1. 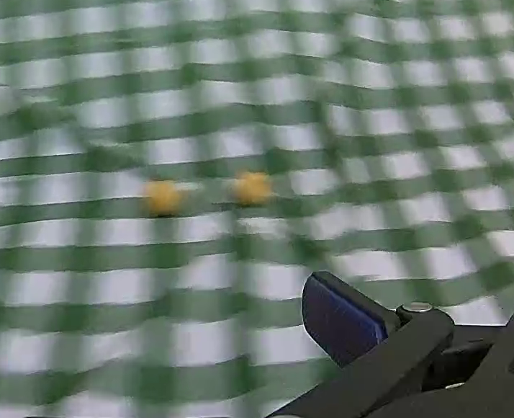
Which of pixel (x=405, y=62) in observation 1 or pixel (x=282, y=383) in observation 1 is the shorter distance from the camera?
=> Pixel (x=282, y=383) in observation 1 is nearer the lens.
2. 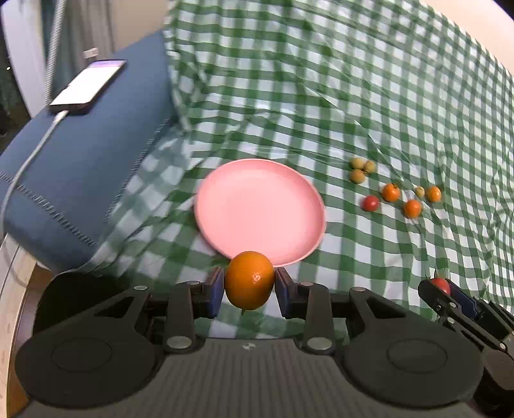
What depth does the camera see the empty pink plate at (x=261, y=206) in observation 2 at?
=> About 37.7cm from the camera.
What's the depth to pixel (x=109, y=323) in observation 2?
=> 6.1cm from the camera.
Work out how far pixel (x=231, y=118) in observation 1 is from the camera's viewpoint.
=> Somewhere near 50.3cm.
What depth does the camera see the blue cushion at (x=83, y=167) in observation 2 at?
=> I'd estimate 23.2cm.
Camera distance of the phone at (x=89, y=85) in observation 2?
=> 25.5cm from the camera.
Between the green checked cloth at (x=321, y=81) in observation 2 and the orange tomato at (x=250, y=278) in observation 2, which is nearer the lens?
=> The orange tomato is nearer.
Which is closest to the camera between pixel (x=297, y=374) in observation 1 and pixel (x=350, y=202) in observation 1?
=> I'd say pixel (x=297, y=374) in observation 1.
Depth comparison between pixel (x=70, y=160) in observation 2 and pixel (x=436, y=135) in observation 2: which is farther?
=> That would be pixel (x=436, y=135) in observation 2.
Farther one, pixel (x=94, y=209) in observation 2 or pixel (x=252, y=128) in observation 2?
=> Pixel (x=252, y=128) in observation 2 is farther.
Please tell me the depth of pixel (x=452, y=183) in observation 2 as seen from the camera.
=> Pixel (x=452, y=183) in observation 2 sits about 47.5cm away.
